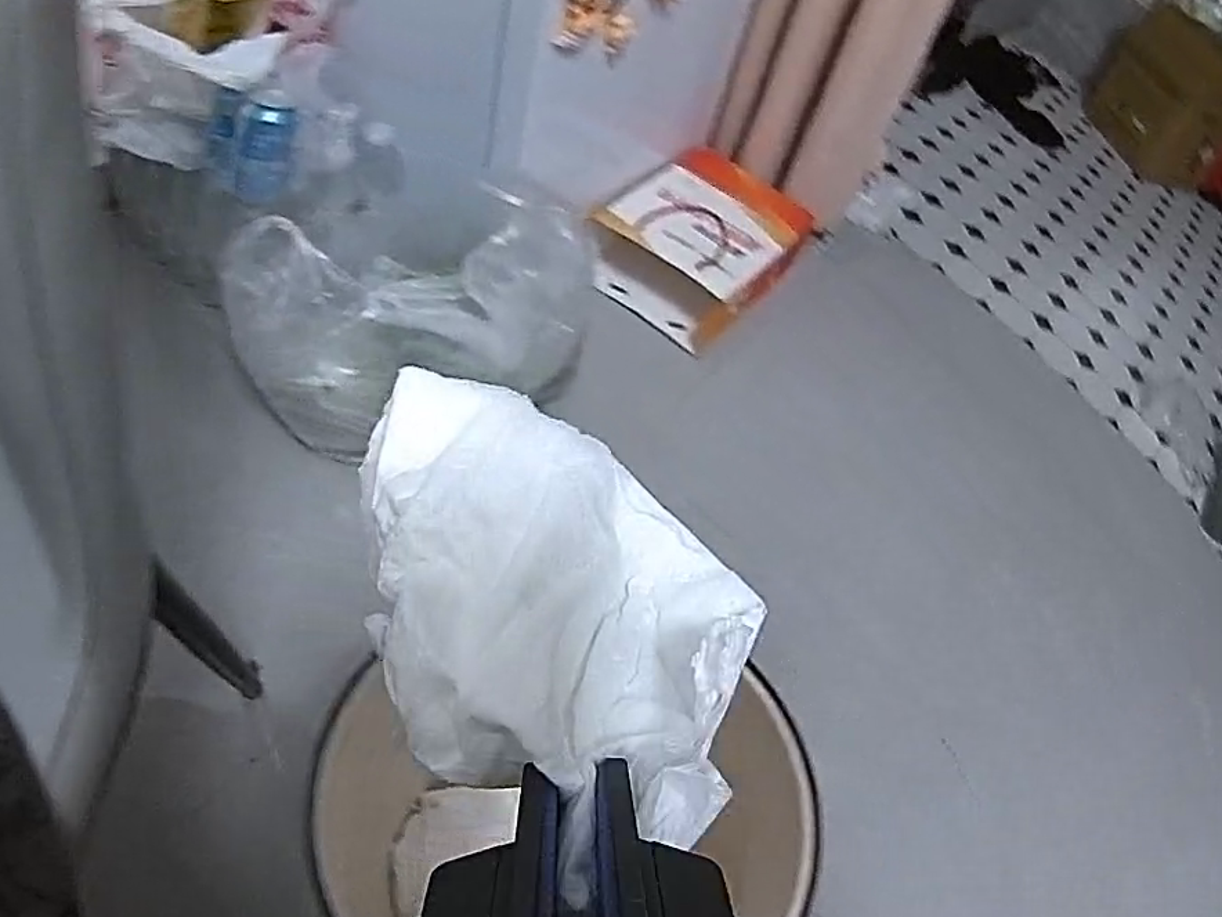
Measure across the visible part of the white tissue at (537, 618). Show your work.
Actual size ≈ 6.5 cm
Edges: (370, 526), (720, 719)
Size in pixels = √((720 - 370)² + (719 - 526)²) = 400 px
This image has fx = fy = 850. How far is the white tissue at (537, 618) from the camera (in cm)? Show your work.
Depth = focal length × actual size / size in pixels = 850 × 6.5 / 400 = 13.8 cm
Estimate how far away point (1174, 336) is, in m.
1.351
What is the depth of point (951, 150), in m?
1.475
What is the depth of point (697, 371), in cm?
105.7
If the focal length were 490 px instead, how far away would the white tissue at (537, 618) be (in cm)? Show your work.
Depth = focal length × actual size / size in pixels = 490 × 6.5 / 400 = 8.0 cm
